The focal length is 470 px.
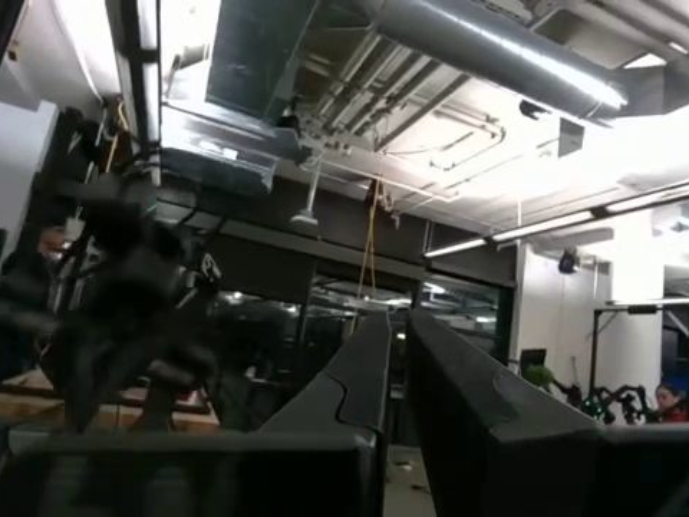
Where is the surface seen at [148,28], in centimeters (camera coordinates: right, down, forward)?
(-89.7, -105.7, 215.2)

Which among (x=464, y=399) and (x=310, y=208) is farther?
(x=310, y=208)

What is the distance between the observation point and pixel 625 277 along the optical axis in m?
4.528

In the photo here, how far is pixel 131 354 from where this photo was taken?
39.2 cm

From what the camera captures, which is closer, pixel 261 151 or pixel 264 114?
pixel 264 114

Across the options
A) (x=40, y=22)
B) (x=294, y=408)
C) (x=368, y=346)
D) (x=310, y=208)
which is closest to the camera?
(x=294, y=408)

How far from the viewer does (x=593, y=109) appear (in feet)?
8.018

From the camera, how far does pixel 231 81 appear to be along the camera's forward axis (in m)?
2.996

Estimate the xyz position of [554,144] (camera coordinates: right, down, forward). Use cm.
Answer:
(162.7, -88.2, 354.0)

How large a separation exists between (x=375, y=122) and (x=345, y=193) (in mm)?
1335

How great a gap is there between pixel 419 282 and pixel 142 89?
3.331 meters

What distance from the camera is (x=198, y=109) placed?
356.5 centimetres

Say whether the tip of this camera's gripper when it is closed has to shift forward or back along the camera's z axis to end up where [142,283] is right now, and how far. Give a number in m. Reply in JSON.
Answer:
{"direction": "forward", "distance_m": 0.285}

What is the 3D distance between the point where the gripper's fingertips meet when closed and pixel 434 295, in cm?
512.4

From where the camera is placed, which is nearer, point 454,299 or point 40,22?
point 40,22

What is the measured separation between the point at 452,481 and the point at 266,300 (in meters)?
4.670

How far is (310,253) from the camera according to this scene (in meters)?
4.856

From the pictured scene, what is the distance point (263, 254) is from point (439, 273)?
1937 mm

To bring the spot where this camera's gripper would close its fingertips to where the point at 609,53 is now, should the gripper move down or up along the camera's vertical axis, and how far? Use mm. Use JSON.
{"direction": "up", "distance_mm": 1130}

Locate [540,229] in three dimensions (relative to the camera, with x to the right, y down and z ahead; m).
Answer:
(1.831, -0.275, 4.296)

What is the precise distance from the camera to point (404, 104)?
3.423 meters

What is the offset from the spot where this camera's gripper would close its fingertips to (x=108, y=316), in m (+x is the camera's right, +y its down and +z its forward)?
(-0.208, 0.030, 0.282)

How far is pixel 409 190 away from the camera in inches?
180.57

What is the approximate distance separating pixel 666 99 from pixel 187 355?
2745 mm

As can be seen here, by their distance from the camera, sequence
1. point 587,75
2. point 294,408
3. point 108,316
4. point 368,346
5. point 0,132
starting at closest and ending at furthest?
1. point 294,408
2. point 368,346
3. point 108,316
4. point 587,75
5. point 0,132

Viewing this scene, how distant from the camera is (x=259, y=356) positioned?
14.785 feet

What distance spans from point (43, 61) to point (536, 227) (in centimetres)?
420.4
